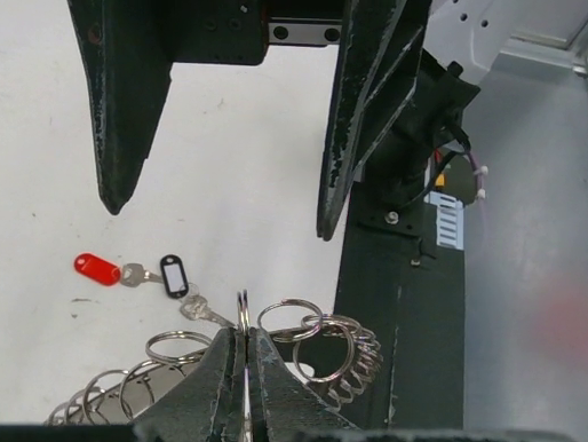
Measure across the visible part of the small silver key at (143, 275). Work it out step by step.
Actual size: about 3.3 cm
Edges: (121, 275), (158, 275)
Size in the image = 158 - 121 = 37 px
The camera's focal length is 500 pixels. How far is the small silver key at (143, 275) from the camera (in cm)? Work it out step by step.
Depth = focal length * actual size / size in the image = 500 * 3.3 / 37 = 44.6 cm
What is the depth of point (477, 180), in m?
0.549
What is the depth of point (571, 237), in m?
0.530
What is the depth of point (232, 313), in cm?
44.8
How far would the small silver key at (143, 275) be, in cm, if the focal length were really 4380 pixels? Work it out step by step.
Depth = focal length * actual size / size in the image = 4380 * 3.3 / 37 = 390.6 cm
